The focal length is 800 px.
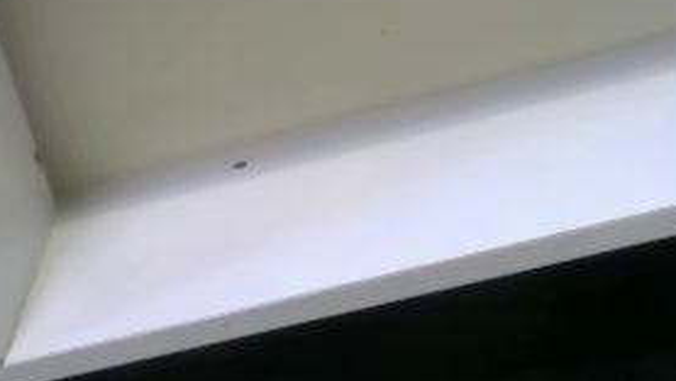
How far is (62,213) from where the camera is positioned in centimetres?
44.2

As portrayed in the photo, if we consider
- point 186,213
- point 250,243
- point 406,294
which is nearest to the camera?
point 406,294

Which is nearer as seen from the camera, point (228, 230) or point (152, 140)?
point (228, 230)

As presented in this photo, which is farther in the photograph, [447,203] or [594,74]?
[594,74]

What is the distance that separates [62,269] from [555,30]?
1.061 feet

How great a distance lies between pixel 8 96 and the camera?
1.361ft

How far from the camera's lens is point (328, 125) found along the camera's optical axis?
0.495 m

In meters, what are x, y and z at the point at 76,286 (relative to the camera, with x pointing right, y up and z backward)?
(-0.119, -0.043, -0.350)

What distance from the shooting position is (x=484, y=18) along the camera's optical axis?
1.659ft

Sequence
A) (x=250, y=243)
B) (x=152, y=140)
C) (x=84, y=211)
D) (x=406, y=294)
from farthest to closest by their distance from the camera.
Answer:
(x=152, y=140), (x=84, y=211), (x=250, y=243), (x=406, y=294)

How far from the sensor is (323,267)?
1.072 feet

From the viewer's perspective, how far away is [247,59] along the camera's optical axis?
18.87 inches

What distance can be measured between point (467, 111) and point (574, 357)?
150mm

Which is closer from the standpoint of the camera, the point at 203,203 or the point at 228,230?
the point at 228,230

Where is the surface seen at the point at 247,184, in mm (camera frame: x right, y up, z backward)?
(-49, 3, -431)

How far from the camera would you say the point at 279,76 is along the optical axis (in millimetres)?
488

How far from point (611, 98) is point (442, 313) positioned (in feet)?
0.450

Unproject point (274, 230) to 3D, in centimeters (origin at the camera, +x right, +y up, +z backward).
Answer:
(-3.0, -1.9, -37.0)

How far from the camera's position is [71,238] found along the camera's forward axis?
0.405m

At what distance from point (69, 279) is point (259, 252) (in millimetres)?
91

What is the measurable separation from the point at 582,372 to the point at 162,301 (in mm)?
194

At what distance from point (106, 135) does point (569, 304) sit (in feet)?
0.900

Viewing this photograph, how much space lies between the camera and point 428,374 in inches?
15.53
